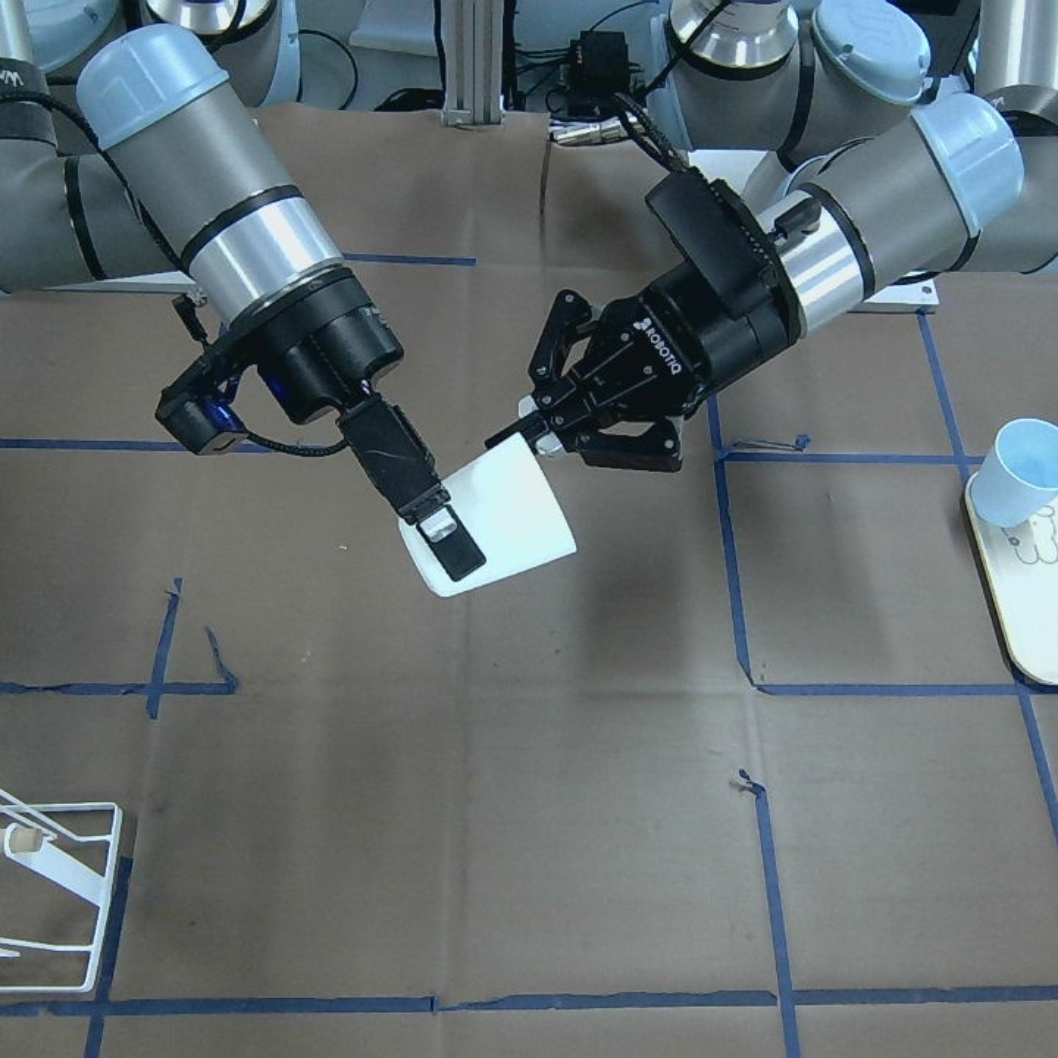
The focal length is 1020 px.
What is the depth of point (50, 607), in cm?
87.0
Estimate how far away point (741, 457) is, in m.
0.984
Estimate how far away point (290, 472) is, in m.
0.951
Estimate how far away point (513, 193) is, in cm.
114.2
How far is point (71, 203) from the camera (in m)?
0.609
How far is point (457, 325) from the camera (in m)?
1.046
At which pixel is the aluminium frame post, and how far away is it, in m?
(475, 31), 1.094 m
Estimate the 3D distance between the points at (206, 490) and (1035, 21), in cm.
74.0
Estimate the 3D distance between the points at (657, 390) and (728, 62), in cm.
46.8
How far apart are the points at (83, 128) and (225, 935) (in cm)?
73.2
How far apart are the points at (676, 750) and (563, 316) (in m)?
0.395
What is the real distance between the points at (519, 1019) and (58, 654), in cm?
47.5
